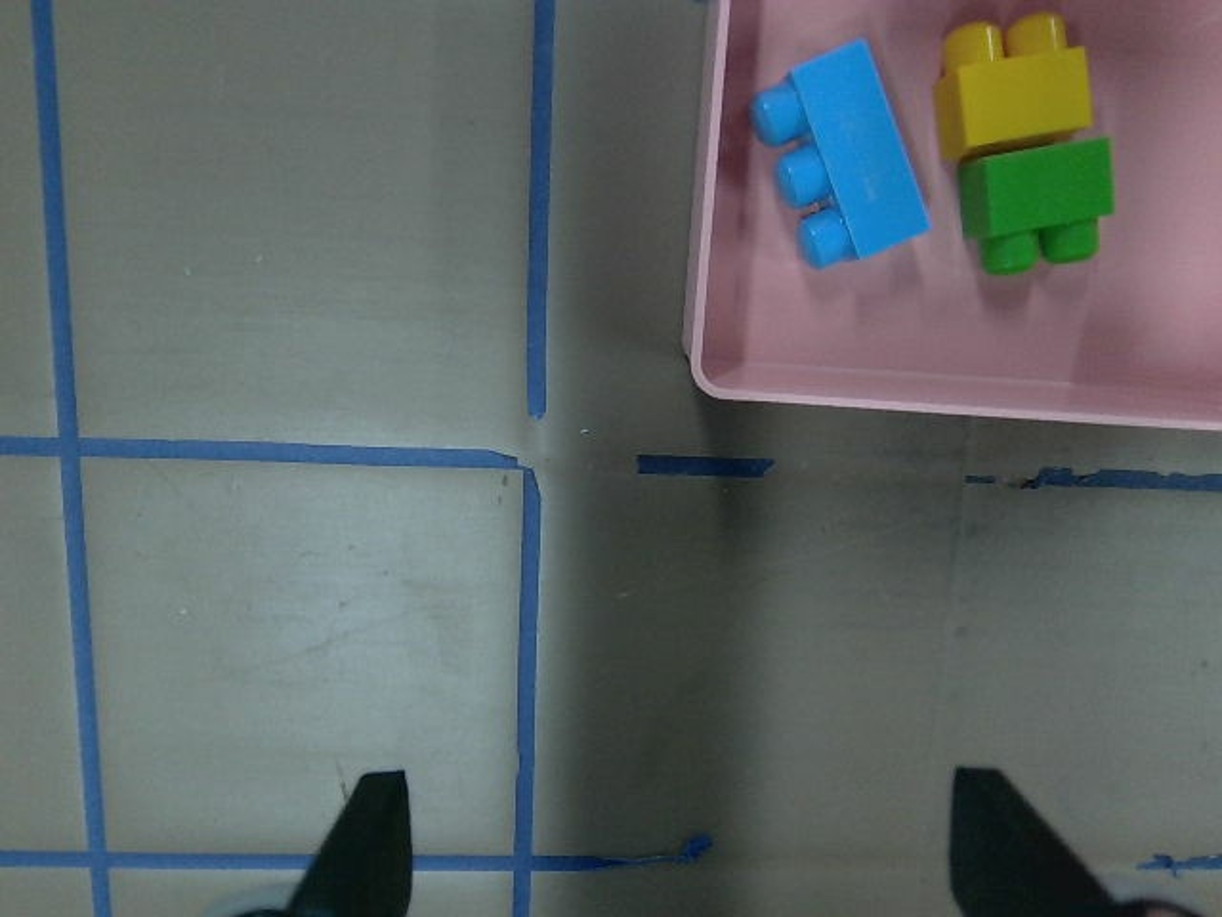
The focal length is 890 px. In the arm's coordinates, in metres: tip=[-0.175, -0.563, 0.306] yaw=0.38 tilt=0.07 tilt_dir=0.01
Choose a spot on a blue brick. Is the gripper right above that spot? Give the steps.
Blue brick: pixel (846, 167)
Going straight down, the gripper lands at: (604, 487)
Offset right in the picture ≈ 0.118 m
Offset up in the picture ≈ 0.158 m
Picture right, in the arm's axes = (cos(yaw), sin(yaw)) = (cos(0.38), sin(0.38)) = (0.929, 0.371)
Picture up, in the arm's axes = (-sin(yaw), cos(yaw)) = (-0.371, 0.929)
Move = offset right × picture right + offset up × picture up = 0.118 × (0.929, 0.371) + 0.158 × (-0.371, 0.929) = (0.051, 0.191) m
New position = tip + move = (-0.175, -0.563) + (0.051, 0.191) = (-0.124, -0.372) m
Length of the move = √(0.051² + 0.191²) = 0.198 m
Lined up (within 0.02 m)? 0.198 ≥ 0.02, so no
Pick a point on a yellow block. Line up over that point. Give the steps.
Yellow block: pixel (1016, 94)
Going straight down, the gripper lands at: (604, 487)
Offset right in the picture ≈ 0.198 m
Offset up in the picture ≈ 0.189 m
Picture right, in the arm's axes = (cos(yaw), sin(yaw)) = (cos(0.38), sin(0.38)) = (0.929, 0.371)
Picture up, in the arm's axes = (-sin(yaw), cos(yaw)) = (-0.371, 0.929)
Move = offset right × picture right + offset up × picture up = 0.198 × (0.929, 0.371) + 0.189 × (-0.371, 0.929) = (0.114, 0.249) m
New position = tip + move = (-0.175, -0.563) + (0.114, 0.249) = (-0.061, -0.314) m
Length of the move = √(0.114² + 0.249²) = 0.274 m
Already lined up (within 0.02 m)? 0.274 ≥ 0.02, so no
